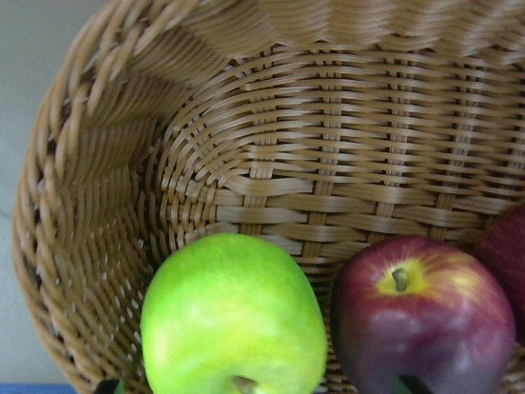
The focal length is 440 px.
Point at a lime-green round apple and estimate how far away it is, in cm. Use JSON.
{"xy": [234, 333], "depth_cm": 17.0}
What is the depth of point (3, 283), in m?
0.24
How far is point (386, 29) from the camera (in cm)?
19.0
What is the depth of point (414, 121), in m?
0.21
